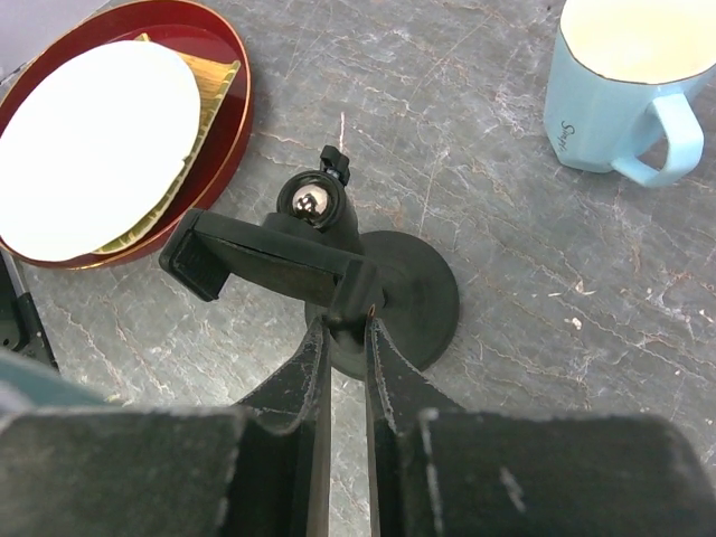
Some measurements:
### camera to the spot at pixel column 633, row 205 distance pls
30.5 cm.

### The spot at pixel column 411, row 301 is how far from the camera?
30.5 cm.

### How far do you reckon the spot at pixel column 699, row 342 is from the spot at pixel column 411, row 301?
18.1 cm.

### What is the depth value of the spot at pixel column 601, row 239?
30.3 cm.

